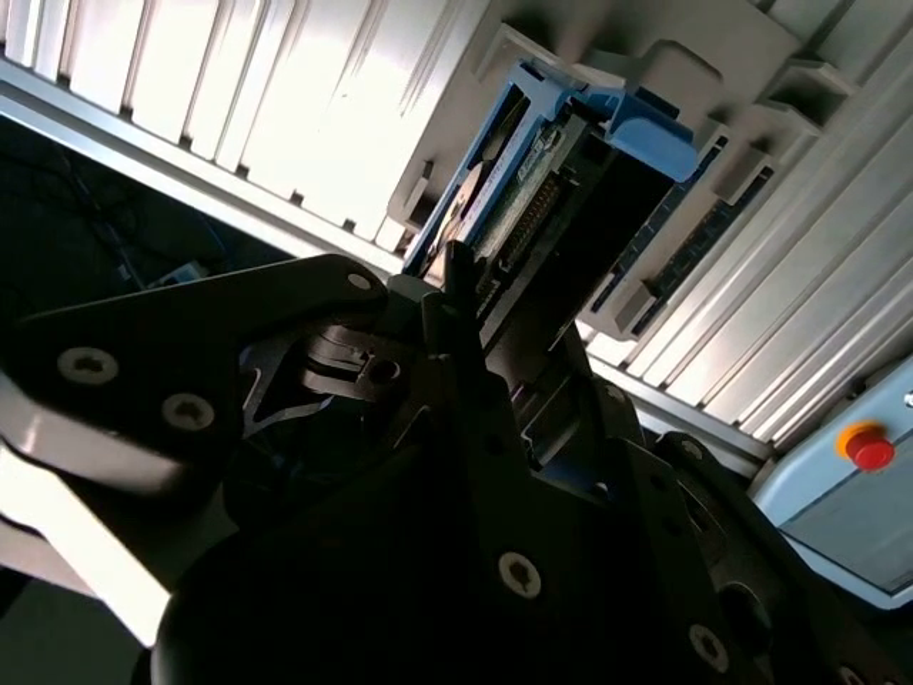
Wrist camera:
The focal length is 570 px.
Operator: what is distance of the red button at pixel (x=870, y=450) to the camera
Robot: 42.0 centimetres from the camera.
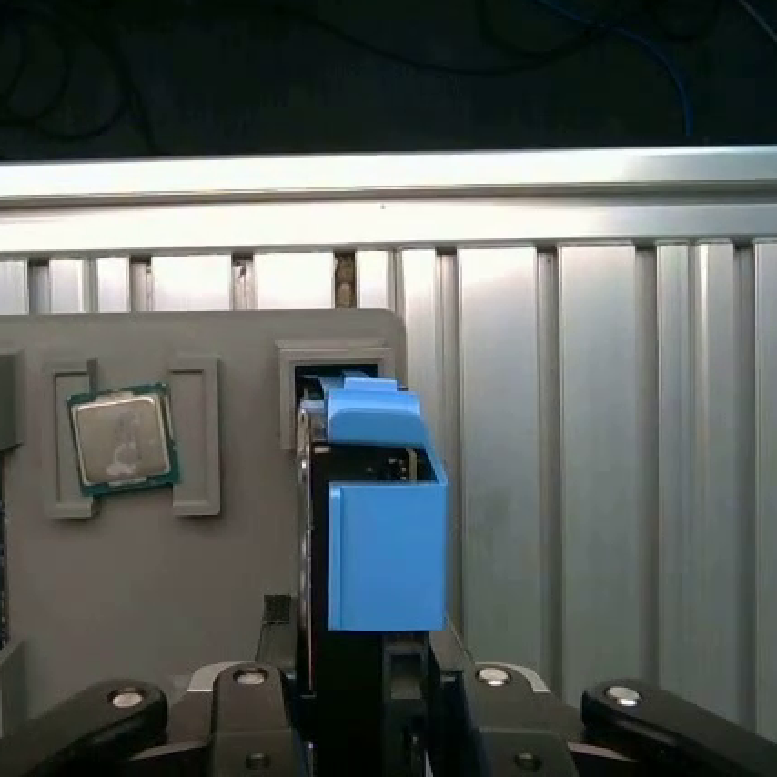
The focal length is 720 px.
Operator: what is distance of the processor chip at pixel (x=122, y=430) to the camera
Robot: 26.1 centimetres from the camera.
